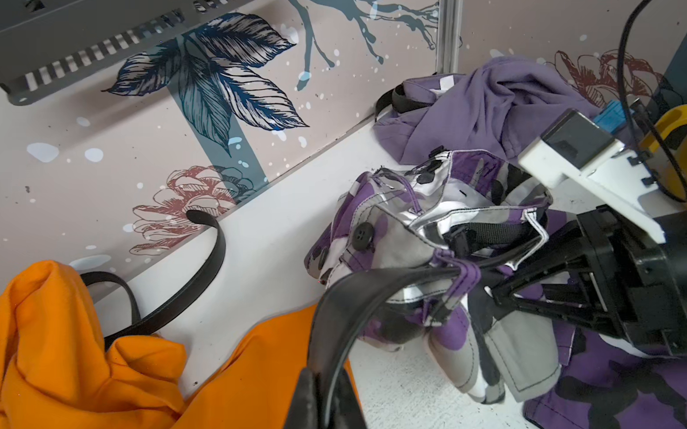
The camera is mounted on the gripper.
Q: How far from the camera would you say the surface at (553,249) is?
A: 0.255 m
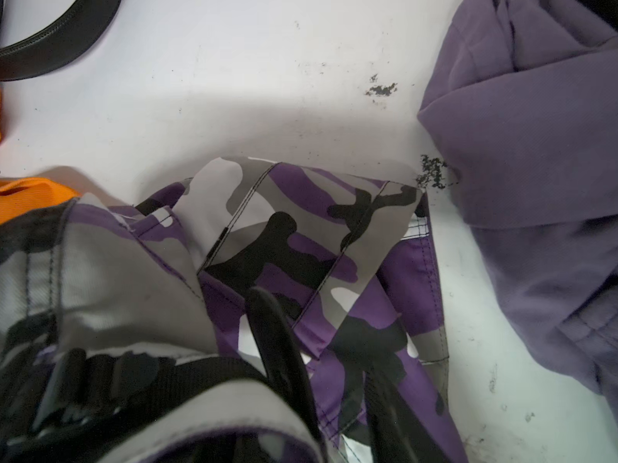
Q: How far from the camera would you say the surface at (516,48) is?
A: 0.173 m
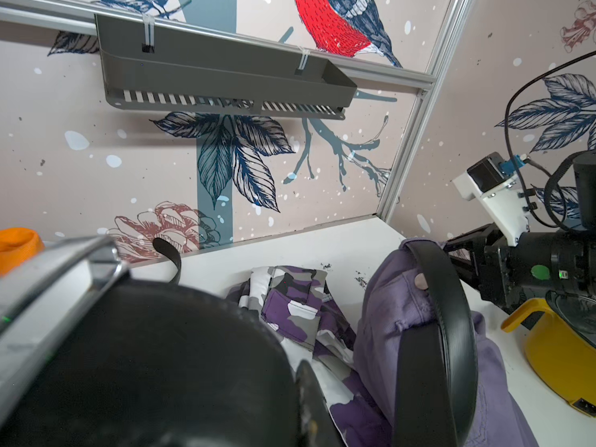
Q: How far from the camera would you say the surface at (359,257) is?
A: 0.743 m
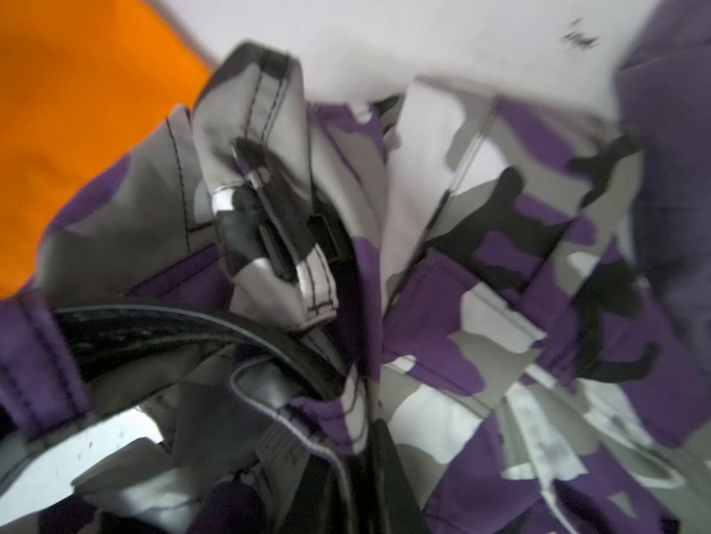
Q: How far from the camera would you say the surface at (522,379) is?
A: 0.183 m
